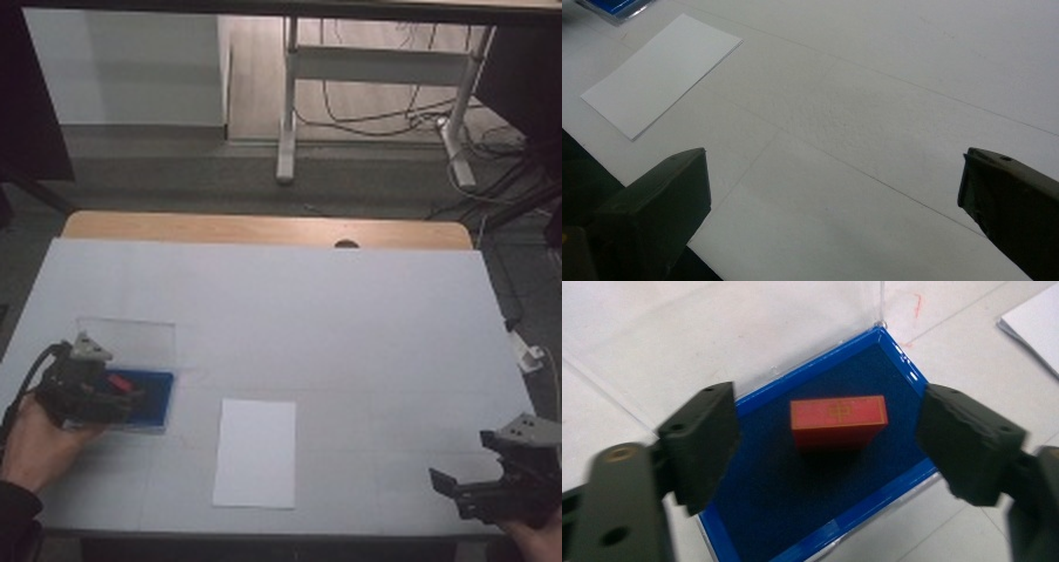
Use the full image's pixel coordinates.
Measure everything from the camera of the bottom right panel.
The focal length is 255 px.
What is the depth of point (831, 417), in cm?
9.1
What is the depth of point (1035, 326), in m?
0.159
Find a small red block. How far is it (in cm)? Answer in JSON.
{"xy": [838, 420], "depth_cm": 9.1}
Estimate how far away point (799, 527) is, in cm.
11.5
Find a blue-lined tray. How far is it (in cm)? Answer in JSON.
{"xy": [889, 356], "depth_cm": 14.1}
